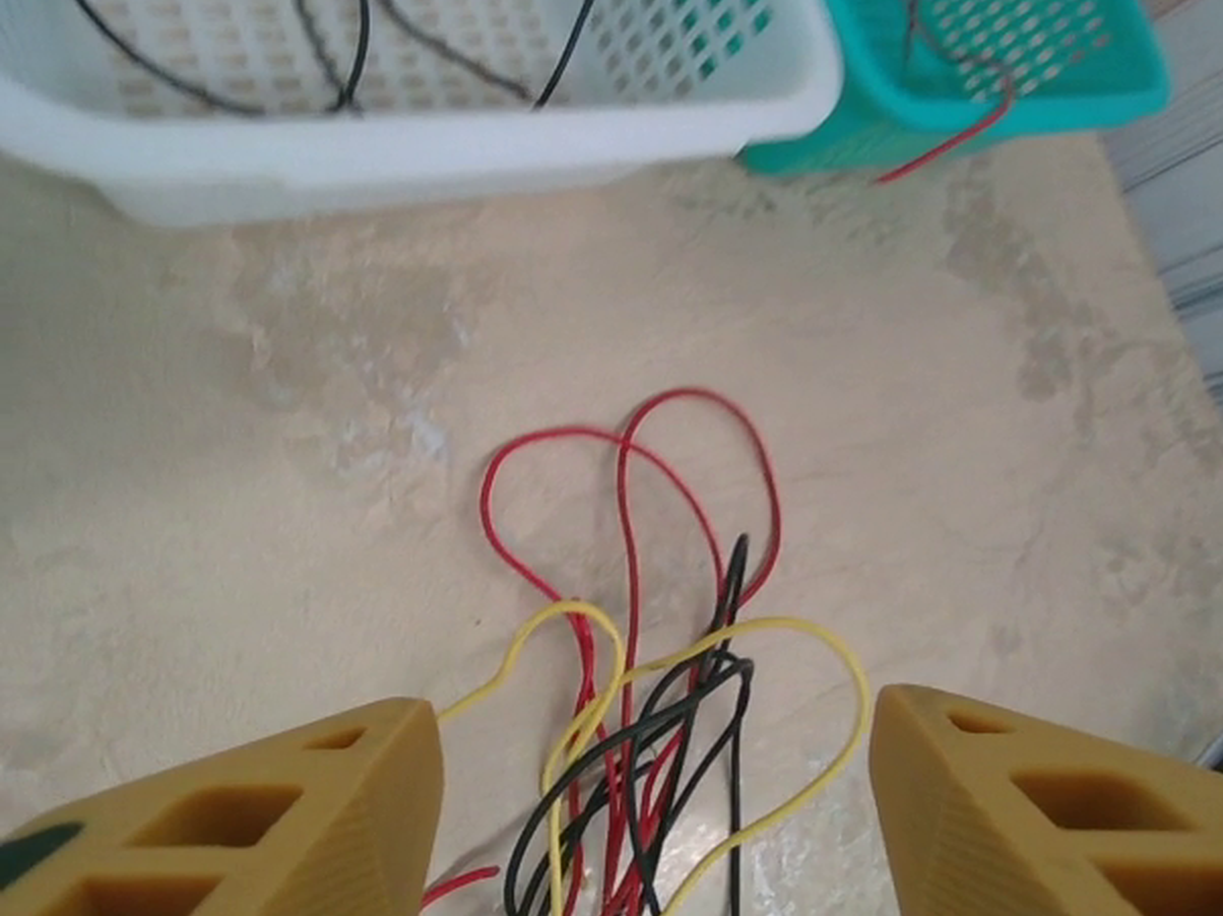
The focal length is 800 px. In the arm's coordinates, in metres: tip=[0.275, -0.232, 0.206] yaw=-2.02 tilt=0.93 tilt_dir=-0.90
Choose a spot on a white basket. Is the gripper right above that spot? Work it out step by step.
White basket: pixel (705, 55)
Going straight down, the gripper lands at: (347, 721)
Gap right in the picture ≈ 0.089 m
Gap up in the picture ≈ 0.247 m
Picture right, in the arm's axes = (cos(yaw), sin(yaw)) = (cos(-2.02), sin(-2.02)) = (-0.434, -0.901)
Picture up, in the arm's axes = (-sin(yaw), cos(yaw)) = (0.901, -0.434)
Move = gap right × picture right + gap up × picture up = 0.089 × (-0.434, -0.901) + 0.247 × (0.901, -0.434) = (0.184, -0.187) m
Goal = tip + move = (0.275, -0.232) + (0.184, -0.187) = (0.459, -0.419) m
Length of the move = √(0.184² + (-0.187)²) = 0.262 m
Lined up (within 0.02 m)? 0.262 ≥ 0.02, so no
